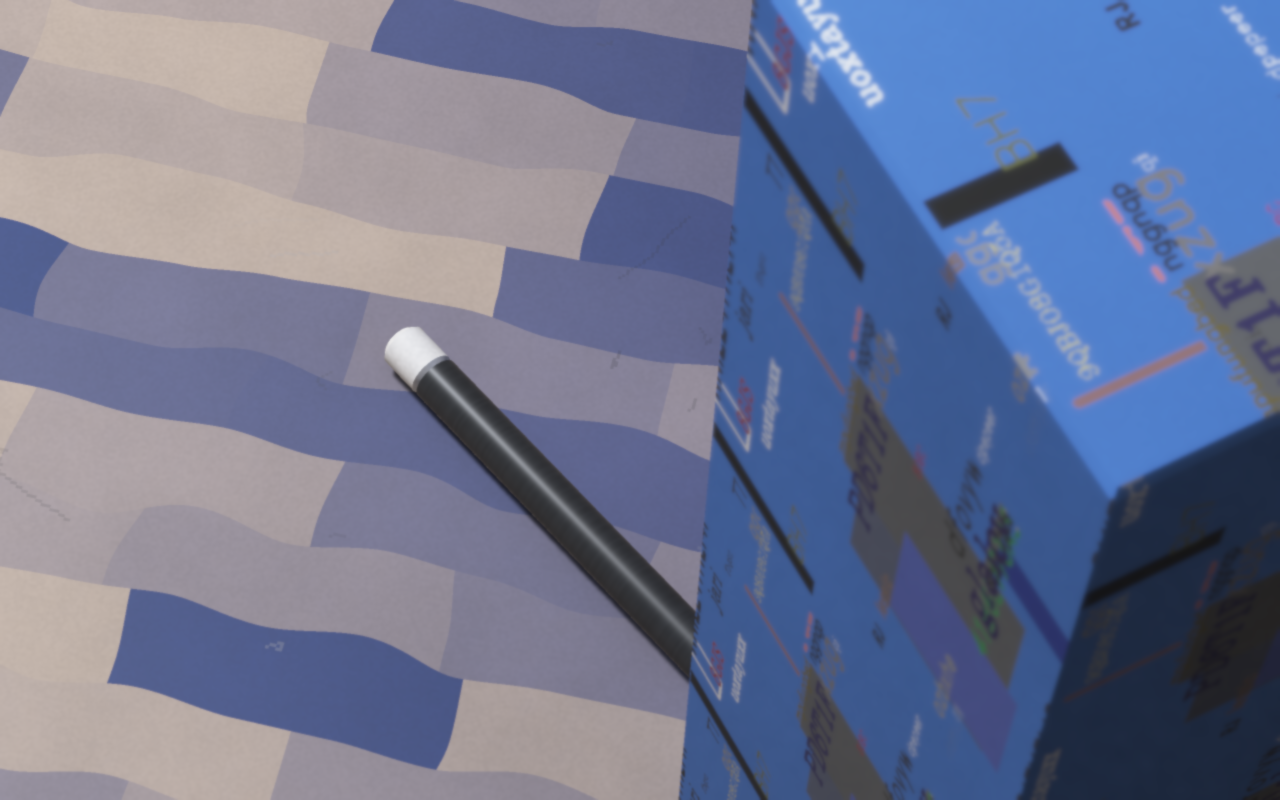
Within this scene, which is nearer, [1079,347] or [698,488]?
[1079,347]

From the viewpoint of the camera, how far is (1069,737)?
31.2cm

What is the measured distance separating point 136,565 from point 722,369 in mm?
169

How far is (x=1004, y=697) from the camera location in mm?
312

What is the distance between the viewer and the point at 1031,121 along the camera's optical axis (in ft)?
0.939

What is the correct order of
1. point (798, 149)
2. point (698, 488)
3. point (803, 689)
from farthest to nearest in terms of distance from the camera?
point (698, 488) → point (803, 689) → point (798, 149)

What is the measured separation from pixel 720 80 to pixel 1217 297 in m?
0.272

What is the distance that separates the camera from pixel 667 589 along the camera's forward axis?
0.488 meters

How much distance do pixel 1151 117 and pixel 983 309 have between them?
0.082 ft

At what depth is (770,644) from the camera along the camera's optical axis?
379mm

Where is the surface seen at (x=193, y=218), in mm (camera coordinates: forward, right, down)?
(527, -72, -29)

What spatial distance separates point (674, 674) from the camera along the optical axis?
1.603 feet

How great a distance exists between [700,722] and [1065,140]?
0.155 meters

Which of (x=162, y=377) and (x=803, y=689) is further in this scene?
(x=162, y=377)

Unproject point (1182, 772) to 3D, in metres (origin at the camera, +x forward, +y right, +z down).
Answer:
(0.340, 0.056, 0.039)

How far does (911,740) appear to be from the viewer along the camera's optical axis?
1.130 ft

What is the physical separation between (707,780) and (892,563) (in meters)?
0.113

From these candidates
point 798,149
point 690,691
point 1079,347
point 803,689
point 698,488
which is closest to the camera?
point 1079,347

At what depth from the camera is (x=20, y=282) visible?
52.0 cm

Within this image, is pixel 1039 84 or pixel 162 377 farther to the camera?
pixel 162 377

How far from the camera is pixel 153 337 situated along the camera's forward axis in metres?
0.516

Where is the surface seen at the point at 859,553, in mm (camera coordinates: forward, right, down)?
(335, 22, 16)

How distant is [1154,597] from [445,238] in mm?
251
